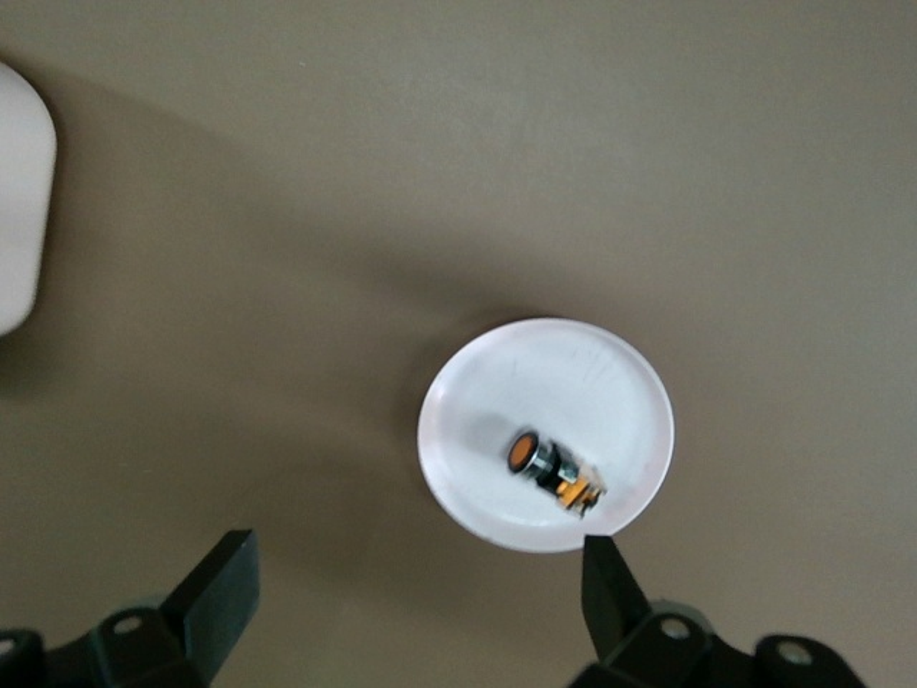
Q1. Are the parallel jaws to the left of the plate at (573, 380)?
(1) No
(2) Yes
A1. 2

Q2. Is the gripper located right or left of the switch at (553, 466) in the camera view?
(1) right
(2) left
A2. 2

